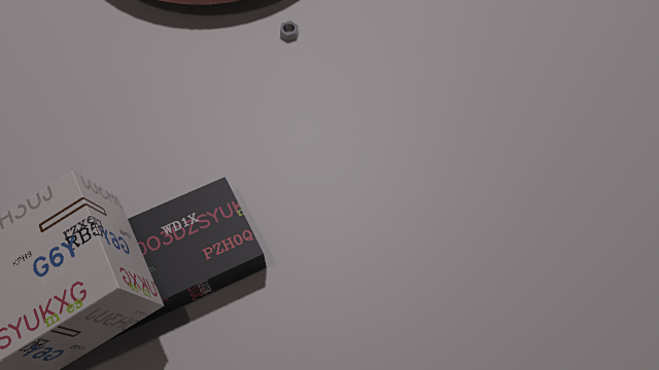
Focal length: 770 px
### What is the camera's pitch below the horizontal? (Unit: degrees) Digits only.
62

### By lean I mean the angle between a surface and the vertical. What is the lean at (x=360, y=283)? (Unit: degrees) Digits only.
90

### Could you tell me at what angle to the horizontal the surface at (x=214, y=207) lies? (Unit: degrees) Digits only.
0

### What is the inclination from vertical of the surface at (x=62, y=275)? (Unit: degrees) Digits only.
73

